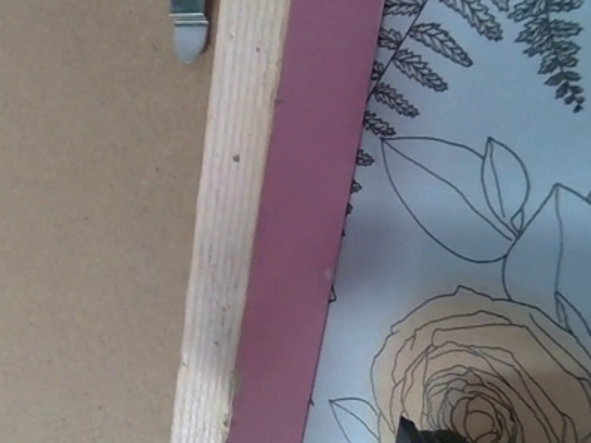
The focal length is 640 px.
- the spot at pixel [188, 304] depth (from camera) (metres): 0.111
- the spot at pixel [46, 228] observed depth (metres): 0.145
- closer: the spot at pixel [58, 75] or the spot at pixel [201, 308]: spot at pixel [201, 308]
- excess range of the spot at pixel [113, 21] relative to the spot at pixel [301, 14] (metres): 0.032
